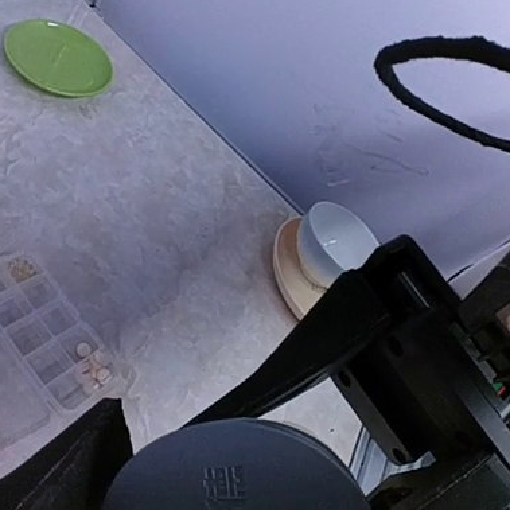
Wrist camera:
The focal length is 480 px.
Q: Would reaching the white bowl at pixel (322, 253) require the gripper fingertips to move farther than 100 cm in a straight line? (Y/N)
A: N
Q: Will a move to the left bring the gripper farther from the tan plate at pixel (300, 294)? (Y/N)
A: N
